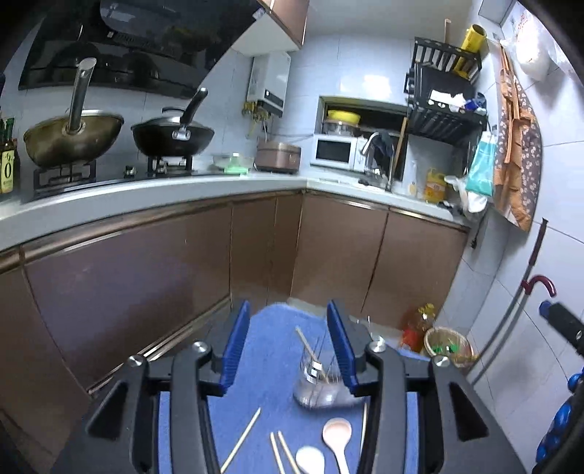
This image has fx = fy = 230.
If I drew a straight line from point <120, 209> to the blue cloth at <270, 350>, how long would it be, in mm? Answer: ~429 mm
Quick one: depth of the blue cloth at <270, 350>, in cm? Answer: ~47.1 cm
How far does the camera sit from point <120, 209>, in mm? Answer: ~311 mm
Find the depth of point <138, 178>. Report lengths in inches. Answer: ~16.7 in
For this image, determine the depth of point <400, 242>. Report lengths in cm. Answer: ~101.4 cm
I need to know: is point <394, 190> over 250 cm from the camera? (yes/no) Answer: No
